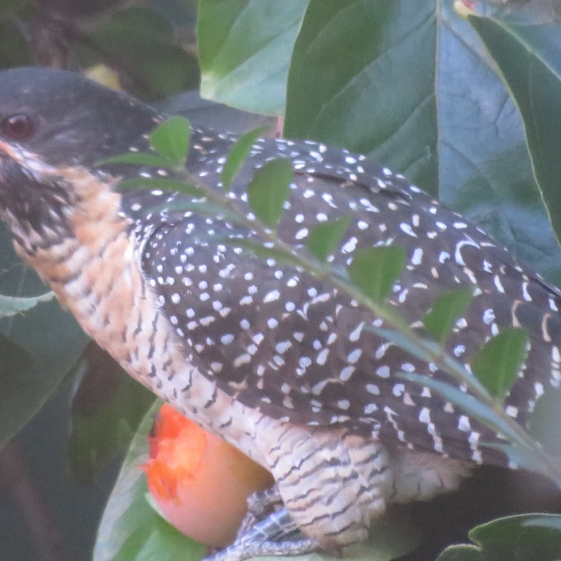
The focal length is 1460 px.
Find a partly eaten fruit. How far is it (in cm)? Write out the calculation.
Pixel: (199, 479)
Endpoints: (156, 418), (236, 535)
Size in pixels = sqrt((236 - 156)**2 + (535 - 418)**2) = 142 px
Real size ~ 4.3 cm
Depth = focal length * real size / size in pixels = 1460 * 4.3 / 142 = 44.2 cm
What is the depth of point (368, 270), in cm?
29.9
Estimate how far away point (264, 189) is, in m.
0.299
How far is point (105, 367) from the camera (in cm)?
53.3
